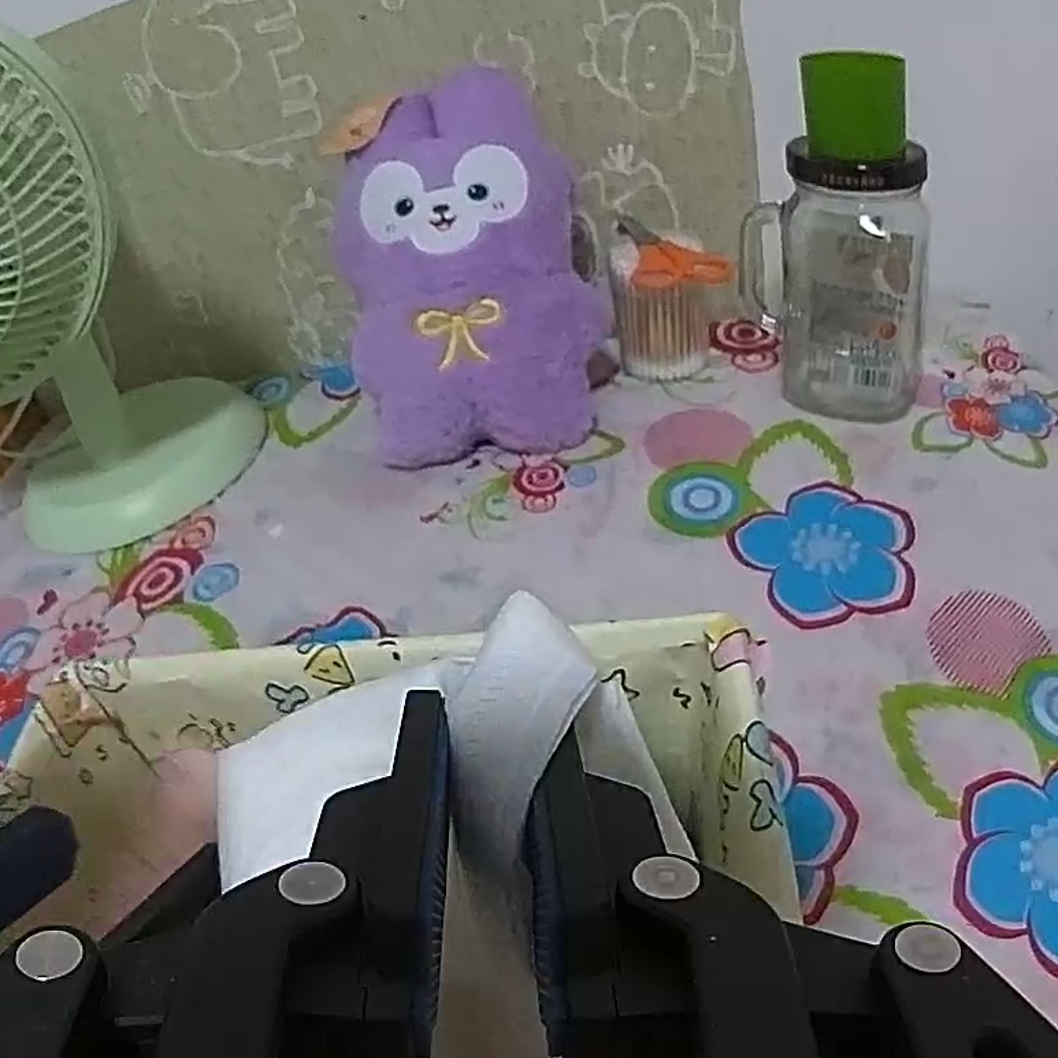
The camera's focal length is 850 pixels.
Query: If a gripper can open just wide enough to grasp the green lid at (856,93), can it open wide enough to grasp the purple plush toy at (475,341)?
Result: no
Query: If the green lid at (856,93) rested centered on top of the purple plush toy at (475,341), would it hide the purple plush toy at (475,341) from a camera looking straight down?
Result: no
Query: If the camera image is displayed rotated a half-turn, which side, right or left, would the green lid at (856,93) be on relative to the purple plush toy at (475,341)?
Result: left
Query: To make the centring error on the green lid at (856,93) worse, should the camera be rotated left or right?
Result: left
